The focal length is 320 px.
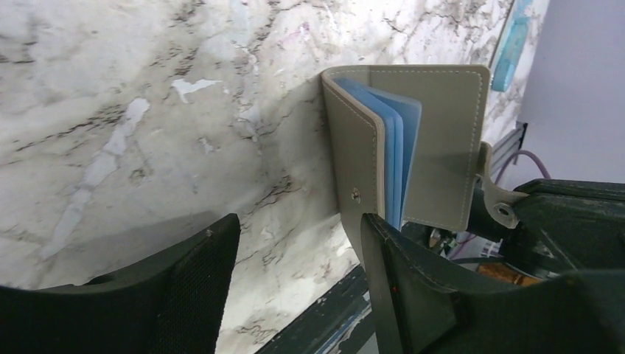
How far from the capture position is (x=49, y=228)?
105mm

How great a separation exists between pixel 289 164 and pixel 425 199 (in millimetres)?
84

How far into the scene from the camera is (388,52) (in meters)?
0.22

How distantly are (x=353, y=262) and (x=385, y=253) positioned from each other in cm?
17.8

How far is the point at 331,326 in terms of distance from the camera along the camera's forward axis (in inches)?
11.17

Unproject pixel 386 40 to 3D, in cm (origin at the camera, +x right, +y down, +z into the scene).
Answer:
(4.7, -9.4, 21.2)

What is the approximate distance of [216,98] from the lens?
0.14 meters

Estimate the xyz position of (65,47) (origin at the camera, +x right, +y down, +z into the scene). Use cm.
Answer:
(-7.5, -4.0, 9.4)

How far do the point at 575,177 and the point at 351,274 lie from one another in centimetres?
56.9

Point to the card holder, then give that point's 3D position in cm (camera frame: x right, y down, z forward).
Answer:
[435, 147], at (6.6, -1.8, 17.5)

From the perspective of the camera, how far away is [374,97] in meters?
0.16

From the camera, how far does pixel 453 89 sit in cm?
16.2

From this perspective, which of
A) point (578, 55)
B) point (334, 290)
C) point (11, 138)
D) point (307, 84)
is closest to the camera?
point (11, 138)

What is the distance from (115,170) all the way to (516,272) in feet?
1.44

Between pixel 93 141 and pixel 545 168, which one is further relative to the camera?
pixel 545 168

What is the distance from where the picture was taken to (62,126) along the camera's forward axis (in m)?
0.10

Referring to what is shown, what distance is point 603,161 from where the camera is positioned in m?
0.56

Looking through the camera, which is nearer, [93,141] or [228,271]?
[93,141]
